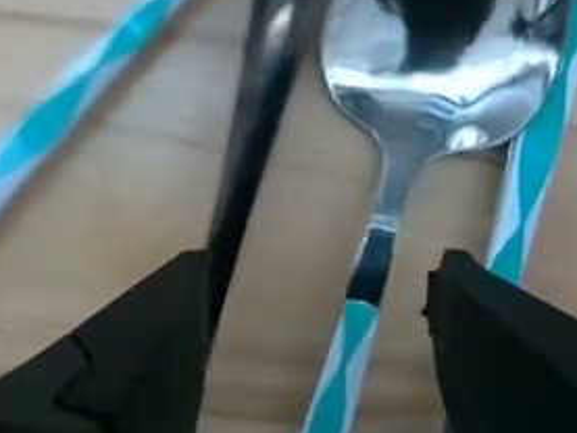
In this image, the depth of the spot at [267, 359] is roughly 5.1 inches.
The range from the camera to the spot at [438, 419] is 5.2 inches.
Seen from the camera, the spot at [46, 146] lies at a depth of 4.8 inches.
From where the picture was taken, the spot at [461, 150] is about 5.0 inches away.
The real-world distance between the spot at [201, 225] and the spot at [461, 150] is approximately 2.0 inches.
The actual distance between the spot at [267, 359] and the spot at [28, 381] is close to 2.7 inches.
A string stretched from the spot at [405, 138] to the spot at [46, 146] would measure 2.6 inches.
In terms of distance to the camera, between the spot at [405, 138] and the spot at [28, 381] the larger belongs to the spot at [405, 138].
